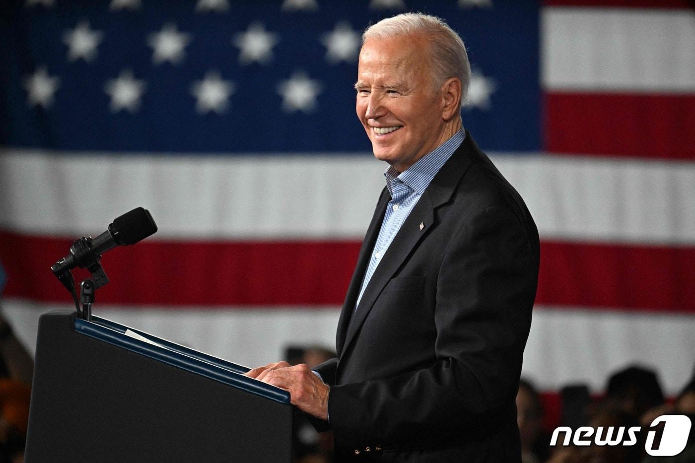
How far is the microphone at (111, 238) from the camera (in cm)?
791.8
